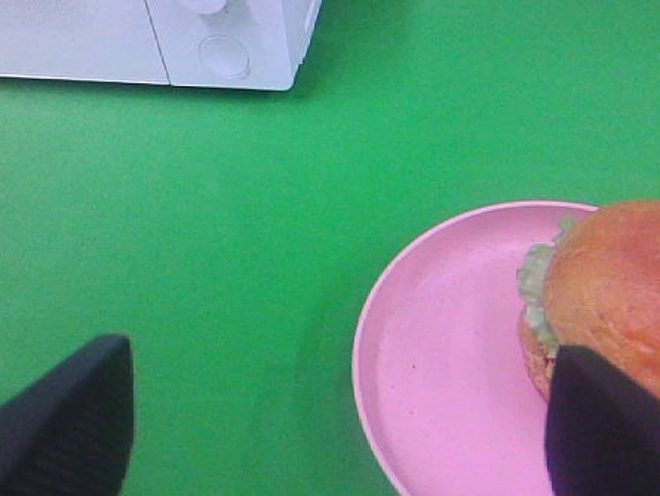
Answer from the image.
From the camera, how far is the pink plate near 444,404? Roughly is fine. That's 15 inches.
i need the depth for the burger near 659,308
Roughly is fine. 11 inches from the camera.
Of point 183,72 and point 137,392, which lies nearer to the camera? Point 137,392 sits closer.
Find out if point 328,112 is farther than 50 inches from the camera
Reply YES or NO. NO.
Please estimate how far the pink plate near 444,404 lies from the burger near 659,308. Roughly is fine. About 5 inches apart.
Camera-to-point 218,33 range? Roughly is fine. Depth: 19 inches.
